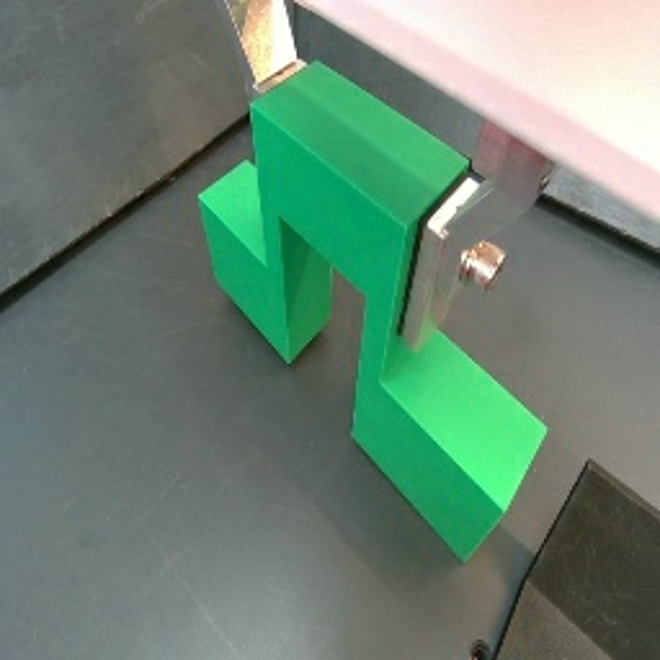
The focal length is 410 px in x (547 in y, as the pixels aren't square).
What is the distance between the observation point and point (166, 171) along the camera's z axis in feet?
0.93

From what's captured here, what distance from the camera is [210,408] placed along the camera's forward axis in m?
0.20

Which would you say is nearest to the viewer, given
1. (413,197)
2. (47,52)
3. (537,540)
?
(413,197)

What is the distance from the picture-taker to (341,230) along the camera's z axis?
0.435 feet

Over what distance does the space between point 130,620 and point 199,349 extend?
98 millimetres

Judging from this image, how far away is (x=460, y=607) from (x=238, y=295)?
154 millimetres

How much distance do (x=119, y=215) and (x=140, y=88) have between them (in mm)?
66

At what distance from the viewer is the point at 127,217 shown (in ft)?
0.89

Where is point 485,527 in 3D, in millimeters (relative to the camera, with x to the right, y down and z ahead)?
(60, 53, 147)

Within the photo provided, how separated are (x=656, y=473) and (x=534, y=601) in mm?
79

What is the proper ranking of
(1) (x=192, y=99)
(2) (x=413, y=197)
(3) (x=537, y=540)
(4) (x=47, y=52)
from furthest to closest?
(1) (x=192, y=99) > (4) (x=47, y=52) > (3) (x=537, y=540) > (2) (x=413, y=197)

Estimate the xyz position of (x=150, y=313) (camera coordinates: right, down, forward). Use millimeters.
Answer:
(-97, -8, 229)

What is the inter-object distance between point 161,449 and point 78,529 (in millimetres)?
40

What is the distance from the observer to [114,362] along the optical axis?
21.2 centimetres

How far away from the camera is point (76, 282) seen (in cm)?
24.3

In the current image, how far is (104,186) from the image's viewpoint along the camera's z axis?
0.852 feet

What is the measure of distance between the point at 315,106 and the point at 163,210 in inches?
6.81

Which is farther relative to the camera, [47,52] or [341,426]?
[47,52]

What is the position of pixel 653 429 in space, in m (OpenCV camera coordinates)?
(0.153, 0.033, 0.185)

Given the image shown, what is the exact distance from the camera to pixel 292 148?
132 millimetres

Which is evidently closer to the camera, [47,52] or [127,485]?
[127,485]

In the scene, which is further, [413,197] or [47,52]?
[47,52]

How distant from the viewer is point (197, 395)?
0.20 m
